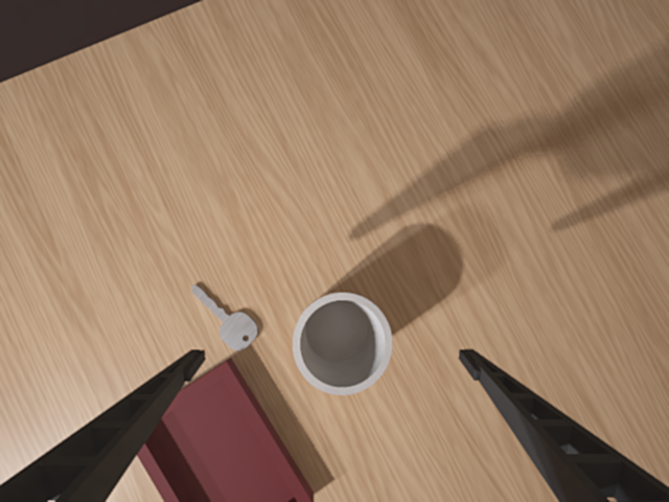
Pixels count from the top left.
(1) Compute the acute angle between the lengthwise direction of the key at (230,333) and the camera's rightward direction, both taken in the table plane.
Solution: 44°
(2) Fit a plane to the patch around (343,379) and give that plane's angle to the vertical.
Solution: 1°
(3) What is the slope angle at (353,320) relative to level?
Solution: 0°
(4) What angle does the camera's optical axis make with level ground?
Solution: 83°
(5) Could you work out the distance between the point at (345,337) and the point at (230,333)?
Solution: 3 inches
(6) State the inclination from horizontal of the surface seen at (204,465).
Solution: 0°
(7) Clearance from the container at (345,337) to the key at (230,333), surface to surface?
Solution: 1 inch
